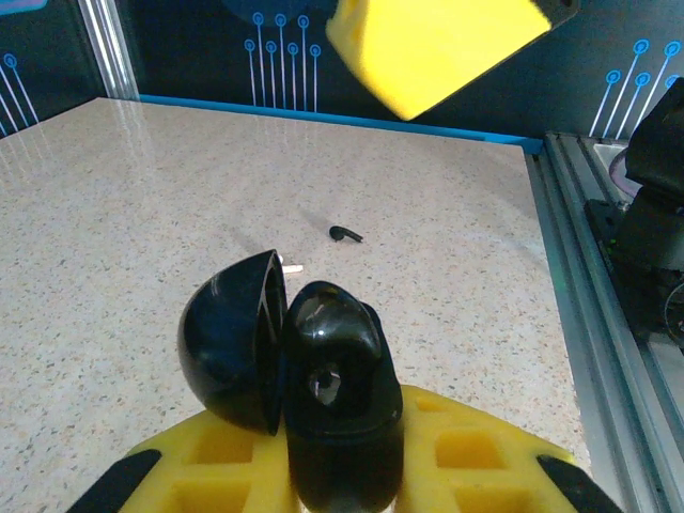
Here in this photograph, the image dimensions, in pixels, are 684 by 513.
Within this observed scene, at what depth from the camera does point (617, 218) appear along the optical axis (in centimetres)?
42.3

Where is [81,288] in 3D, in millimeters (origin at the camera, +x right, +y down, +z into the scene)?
(-213, 26, 337)

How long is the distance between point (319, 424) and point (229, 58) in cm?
73.8

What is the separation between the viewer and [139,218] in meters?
0.420

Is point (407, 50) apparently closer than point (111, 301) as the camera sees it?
Yes

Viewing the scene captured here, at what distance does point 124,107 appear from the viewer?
68.2cm

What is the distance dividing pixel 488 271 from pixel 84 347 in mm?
322

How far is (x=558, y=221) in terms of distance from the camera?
0.460 m

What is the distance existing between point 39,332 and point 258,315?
0.314 metres

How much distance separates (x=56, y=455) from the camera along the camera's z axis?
230mm

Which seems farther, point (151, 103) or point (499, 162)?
point (151, 103)

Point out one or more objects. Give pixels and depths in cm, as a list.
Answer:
- whitish earbud (291,270): 35.6 cm
- black charging case (337,373): 7.3 cm
- metal rail (584,268): 38.8 cm

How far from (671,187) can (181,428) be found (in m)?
0.367

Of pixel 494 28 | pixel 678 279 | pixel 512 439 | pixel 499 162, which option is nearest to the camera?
pixel 512 439

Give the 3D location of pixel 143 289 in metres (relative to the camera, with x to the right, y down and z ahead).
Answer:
(-0.162, 0.027, 0.338)

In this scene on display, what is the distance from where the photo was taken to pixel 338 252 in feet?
1.254

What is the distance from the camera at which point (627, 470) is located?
0.766 feet

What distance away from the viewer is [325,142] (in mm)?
581
